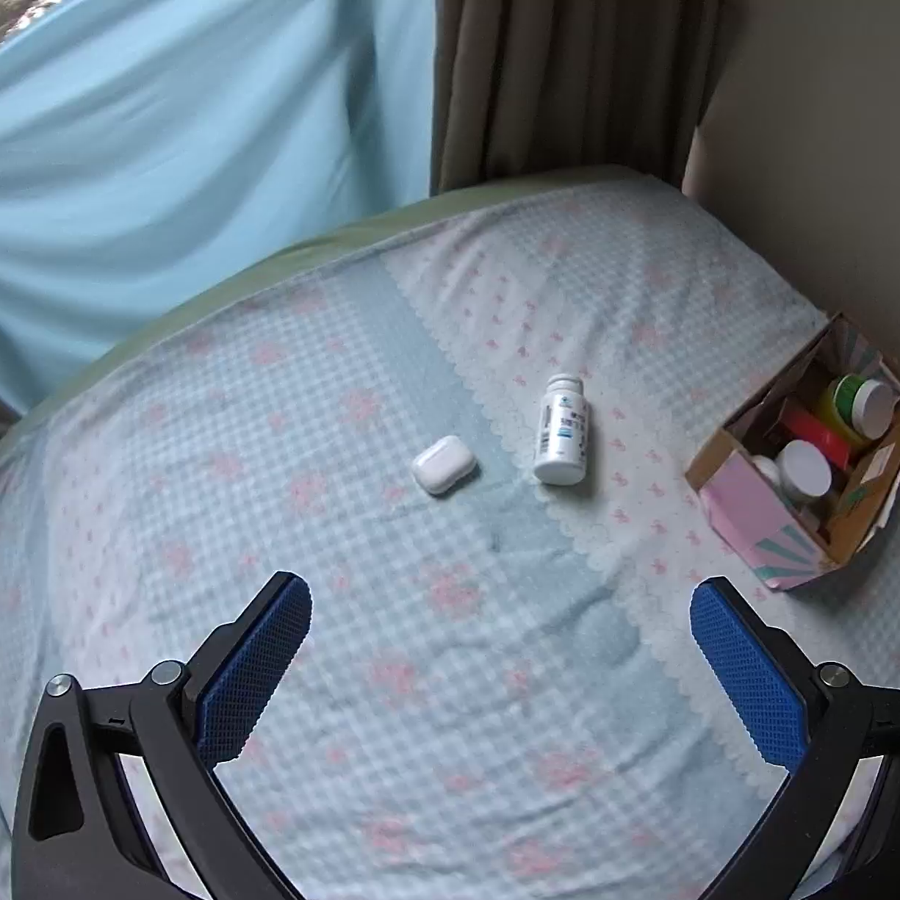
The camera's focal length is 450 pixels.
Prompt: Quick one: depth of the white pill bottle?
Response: 41.1 cm

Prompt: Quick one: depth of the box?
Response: 34.2 cm

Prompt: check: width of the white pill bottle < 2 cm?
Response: No

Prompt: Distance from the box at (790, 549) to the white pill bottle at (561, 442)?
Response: 23.6 cm

